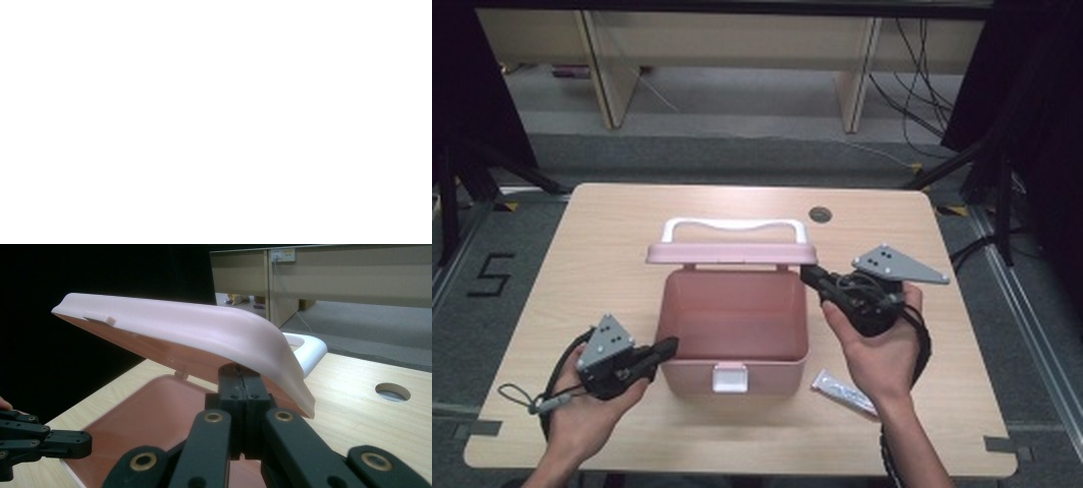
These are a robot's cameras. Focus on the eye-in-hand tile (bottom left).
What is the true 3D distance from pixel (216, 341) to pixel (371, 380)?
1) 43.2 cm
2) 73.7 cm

1

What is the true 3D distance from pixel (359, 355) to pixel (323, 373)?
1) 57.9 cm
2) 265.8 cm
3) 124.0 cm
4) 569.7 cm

3

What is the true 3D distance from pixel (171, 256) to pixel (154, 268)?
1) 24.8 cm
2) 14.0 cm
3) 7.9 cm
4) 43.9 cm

2

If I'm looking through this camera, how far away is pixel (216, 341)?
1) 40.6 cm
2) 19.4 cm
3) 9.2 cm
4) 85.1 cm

3

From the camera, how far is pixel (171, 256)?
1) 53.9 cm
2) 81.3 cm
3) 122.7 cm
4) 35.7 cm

3

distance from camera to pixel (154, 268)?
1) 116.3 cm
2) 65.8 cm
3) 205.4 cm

1

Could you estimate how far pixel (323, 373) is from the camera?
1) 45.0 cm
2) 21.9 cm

1

